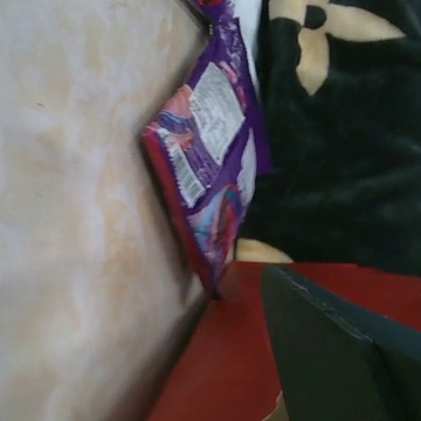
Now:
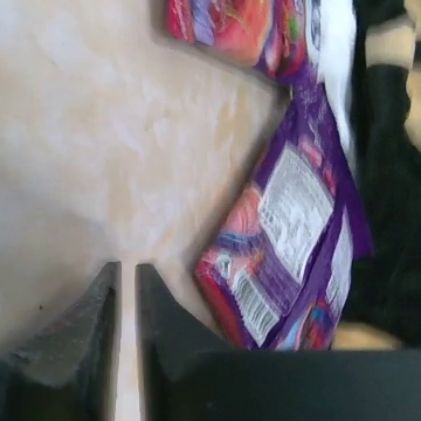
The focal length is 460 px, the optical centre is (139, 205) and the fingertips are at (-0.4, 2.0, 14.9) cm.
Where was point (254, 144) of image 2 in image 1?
[183, 61]
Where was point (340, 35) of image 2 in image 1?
out of view
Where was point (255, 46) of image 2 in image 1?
out of view
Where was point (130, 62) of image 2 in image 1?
out of view
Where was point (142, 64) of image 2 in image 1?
out of view
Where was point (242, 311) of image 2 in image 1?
[176, 176]
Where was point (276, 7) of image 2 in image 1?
out of view
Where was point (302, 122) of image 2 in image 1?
[222, 47]
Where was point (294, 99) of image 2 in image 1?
[215, 30]
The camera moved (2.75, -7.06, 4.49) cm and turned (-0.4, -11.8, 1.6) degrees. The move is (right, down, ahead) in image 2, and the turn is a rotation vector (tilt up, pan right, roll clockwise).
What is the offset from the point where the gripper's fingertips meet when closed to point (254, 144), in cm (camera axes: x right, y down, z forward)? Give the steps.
Match in image 1: (183, 61)
Lens distortion: small
Corrected for the turn = (183, 61) rotated by (0.4, 11.8, -1.6) degrees = (278, 49)
Disparity in y = 49 - 144 = -95 px
Pixels from centre = 49 - 205 = -156 px
Depth = (focal length × move down - pixels from centre × move ahead) / disparity = (460 × (-7.06) - (-156) × 4.49) / (-95) = (-3247.6 - (-700.44)) / (-95) = -2547.16 / (-95) = 26.8 cm
Right of the camera = (x - centre x) × depth / focal length = (254 - 139) × 26.8 / 460 = 6.7 cm
Down from the camera = (y - centre y) × depth / focal length = (144 - 205) × 26.8 / 460 = -3.6 cm
From the fingertips = (right, down, depth) - fingertips = (6.7, -3.6, 26.8) - (-0.4, 2.0, 14.9) = (7.1, -5.6, 11.9) cm
Would closing now pinch that exact spot? no
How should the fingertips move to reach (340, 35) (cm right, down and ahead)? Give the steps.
Match in image 1: out of view, so can't triangulate
Depth by eye ≈ 31.9 cm
Right of the camera ≈ 14.2 cm
Down from the camera ≈ -11.9 cm
From the fingertips = (right, down, depth) - fingertips = (14.2, -11.9, 31.9) - (-0.4, 2.0, 14.9) = (14.6, -13.9, 17.0) cm
Would closing now pinch that exact spot? no
